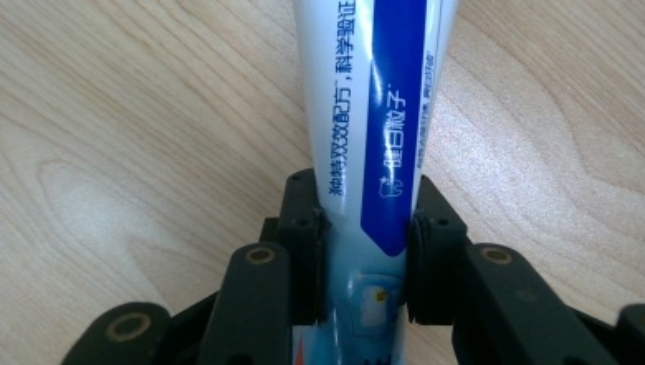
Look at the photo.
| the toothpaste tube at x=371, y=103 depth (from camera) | 2.8 in. |
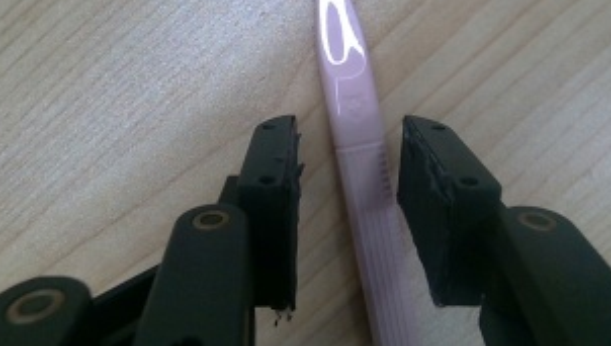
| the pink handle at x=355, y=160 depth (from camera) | 4.5 in. |
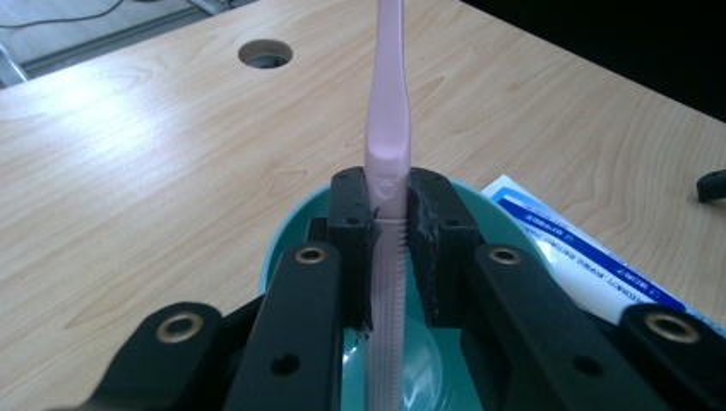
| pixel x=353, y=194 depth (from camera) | 3.6 in. |
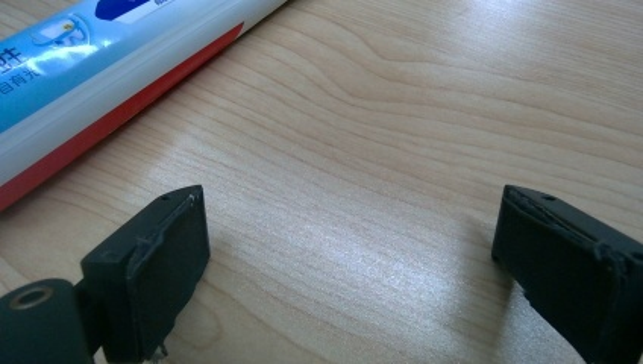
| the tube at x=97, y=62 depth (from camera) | 4.0 in. |
